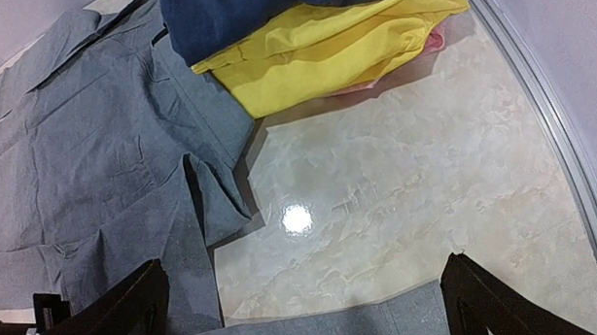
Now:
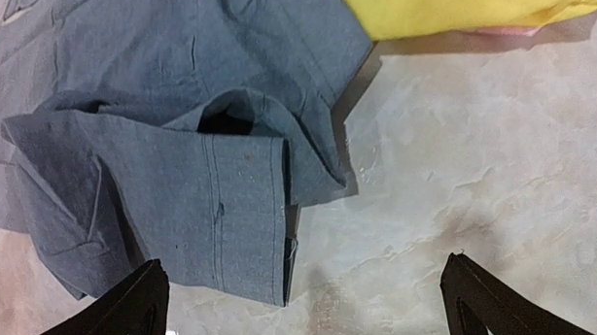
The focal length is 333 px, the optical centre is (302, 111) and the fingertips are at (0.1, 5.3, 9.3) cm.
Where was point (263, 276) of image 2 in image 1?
[208, 297]
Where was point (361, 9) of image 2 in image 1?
[243, 98]
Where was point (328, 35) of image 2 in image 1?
[224, 121]
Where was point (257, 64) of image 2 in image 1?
[182, 148]
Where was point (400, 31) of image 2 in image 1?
[270, 109]
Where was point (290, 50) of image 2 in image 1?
[203, 135]
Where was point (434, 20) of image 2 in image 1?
[291, 96]
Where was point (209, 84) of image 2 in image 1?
[153, 167]
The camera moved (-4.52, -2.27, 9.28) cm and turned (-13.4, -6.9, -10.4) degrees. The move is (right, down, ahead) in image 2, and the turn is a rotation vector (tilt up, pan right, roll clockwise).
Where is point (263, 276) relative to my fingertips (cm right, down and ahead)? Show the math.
In image 1: (208, 297)
Lens distortion: too large to triangulate
Depth: about 19.3 cm
Right of the camera: about -2.4 cm
Down from the camera: about 10.5 cm
Offset = (right, down, depth) - fingertips = (-2.4, 10.5, 19.3) - (0.1, 5.3, 9.3) = (-2.5, 5.2, 10.0) cm
If I closed now, would that point be between the fingertips? no
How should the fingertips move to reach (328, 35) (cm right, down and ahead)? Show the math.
In image 1: (224, 121)
Lens distortion: small
With the camera's turn undone = (224, 121) rotated by (13.4, 6.9, 10.4) degrees = (270, 32)
Parallax in x = 270 - 328 = -58 px
Pixels from centre = 270 - 302 = -32 px
Depth = (focal length * move right - pixels from centre * move ahead) / parallax = (333 * (-4.52) - (-32) * 9.28) / (-58) = (-1505.16 - (-296.96)) / (-58) = -1208.2 / (-58) = 20.8 cm
Right of the camera = (x - centre x) * depth / focal length = (328 - 302) * 20.8 / 333 = 1.6 cm
Down from the camera = (y - centre y) * depth / focal length = (35 - 111) * 20.8 / 333 = -4.7 cm
Offset = (right, down, depth) - fingertips = (1.6, -4.7, 20.8) - (0.1, 5.3, 9.3) = (1.5, -10.0, 11.5) cm
If I closed now, would that point be between the fingertips? no
